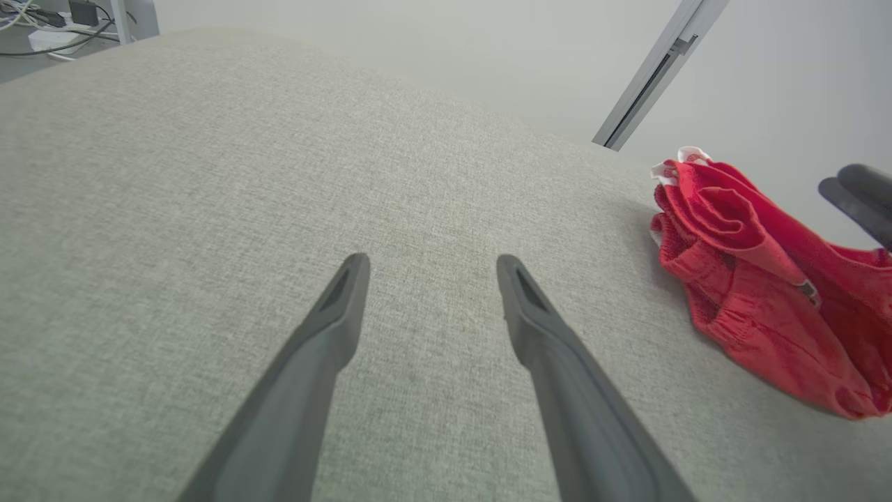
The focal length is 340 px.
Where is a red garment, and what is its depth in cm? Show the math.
Position in the image: (788, 291)
Edges: (737, 361), (808, 230)
Size in the image = √((808 - 737)² + (361 - 230)²) = 149 px
Physical size ≈ 8.1 cm
Distance = focal length × physical size / size in the image = 340 × 8.1 / 149 = 18.5 cm
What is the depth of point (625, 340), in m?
0.182
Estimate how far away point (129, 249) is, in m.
0.141
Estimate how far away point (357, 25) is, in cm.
65.0
